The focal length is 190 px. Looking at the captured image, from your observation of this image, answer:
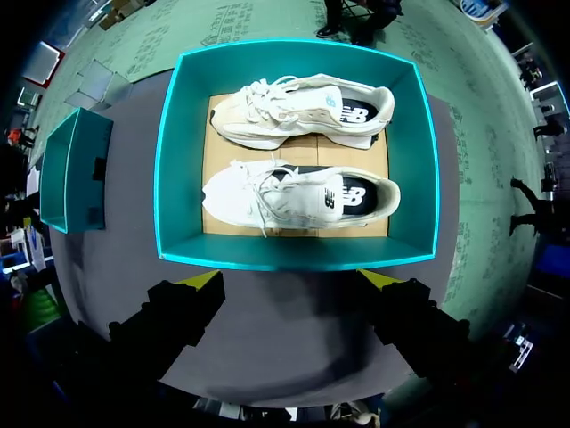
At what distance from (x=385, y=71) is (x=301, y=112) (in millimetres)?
176

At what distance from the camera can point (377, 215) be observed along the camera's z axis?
0.24m

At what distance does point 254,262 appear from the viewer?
0.20 metres

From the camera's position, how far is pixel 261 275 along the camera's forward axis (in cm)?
33.5

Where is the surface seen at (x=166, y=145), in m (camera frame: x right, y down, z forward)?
(-0.158, -0.076, 0.198)

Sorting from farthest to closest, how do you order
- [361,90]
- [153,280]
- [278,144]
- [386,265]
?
[153,280] → [278,144] → [361,90] → [386,265]

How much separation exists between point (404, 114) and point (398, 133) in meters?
0.04

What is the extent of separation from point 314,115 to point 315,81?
2.43 inches

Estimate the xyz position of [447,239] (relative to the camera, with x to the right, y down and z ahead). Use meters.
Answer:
(0.395, 0.086, 0.343)

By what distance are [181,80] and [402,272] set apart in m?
0.54

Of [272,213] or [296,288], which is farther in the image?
[296,288]

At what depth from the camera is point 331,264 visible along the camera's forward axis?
0.641ft

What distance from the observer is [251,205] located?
24.8 cm

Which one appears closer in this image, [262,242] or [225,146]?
[262,242]

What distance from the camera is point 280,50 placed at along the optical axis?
0.672 ft

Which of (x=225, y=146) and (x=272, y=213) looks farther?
(x=225, y=146)

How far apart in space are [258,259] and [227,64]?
0.956ft

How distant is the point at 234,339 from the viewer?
1.108 feet

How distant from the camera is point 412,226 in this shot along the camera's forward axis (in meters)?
0.25

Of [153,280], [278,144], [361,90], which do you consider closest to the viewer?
[361,90]

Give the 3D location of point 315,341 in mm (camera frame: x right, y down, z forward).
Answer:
(60, 308, 342)

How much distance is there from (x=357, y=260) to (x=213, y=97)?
0.38 metres

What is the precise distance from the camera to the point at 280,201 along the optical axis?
0.24m
